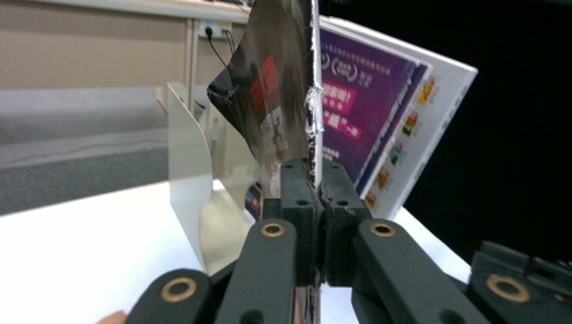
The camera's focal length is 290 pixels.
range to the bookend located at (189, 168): 0.29 metres
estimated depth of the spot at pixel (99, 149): 1.52 metres
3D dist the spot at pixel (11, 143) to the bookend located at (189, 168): 1.66 metres
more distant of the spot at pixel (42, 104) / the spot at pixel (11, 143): the spot at pixel (42, 104)
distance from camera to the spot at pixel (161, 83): 1.50 metres
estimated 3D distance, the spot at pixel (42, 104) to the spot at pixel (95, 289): 1.98 metres
